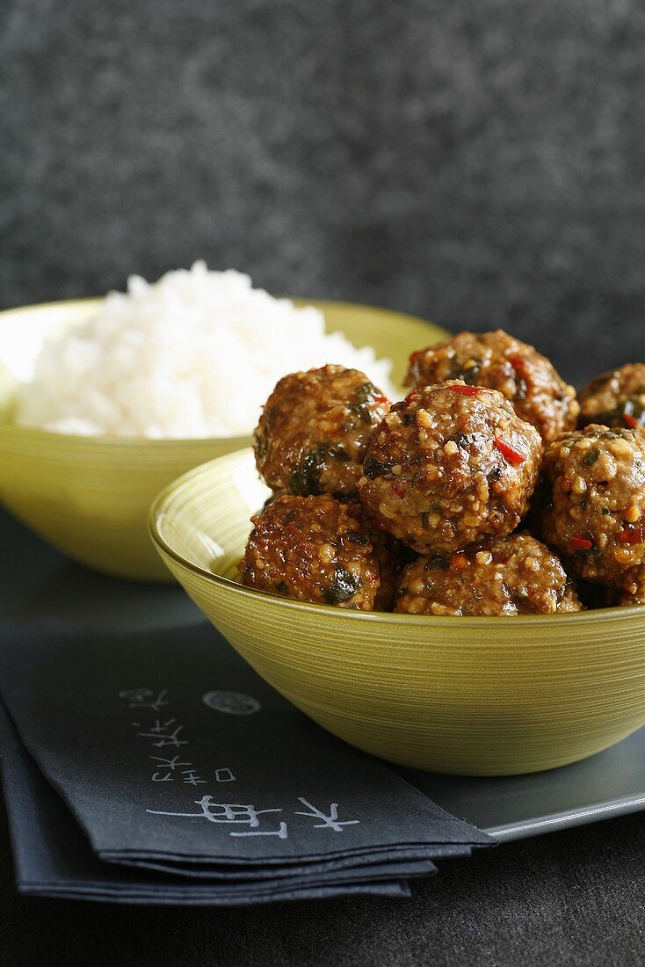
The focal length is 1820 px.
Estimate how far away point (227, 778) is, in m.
0.428
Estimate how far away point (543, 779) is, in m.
0.433
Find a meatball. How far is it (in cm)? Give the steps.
Position in the image: (489, 581)
Opposite edges: (398, 587), (567, 578)
Size in the image = sqrt((567 - 398)^2 + (587 - 578)^2) = 169 px
Actual size ≈ 3.8 cm
Distance from the camera = focal length * actual size / size in the image = 1820 * 3.8 / 169 = 40.9 cm
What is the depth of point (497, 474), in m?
0.405
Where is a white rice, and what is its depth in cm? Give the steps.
Position in the image: (181, 360)
Opposite edges: (21, 387), (373, 349)
Size in the image = sqrt((373 - 21)^2 + (387 - 349)^2) = 354 px
Actual size ≈ 11.2 cm
Distance from the camera = focal length * actual size / size in the image = 1820 * 11.2 / 354 = 57.6 cm
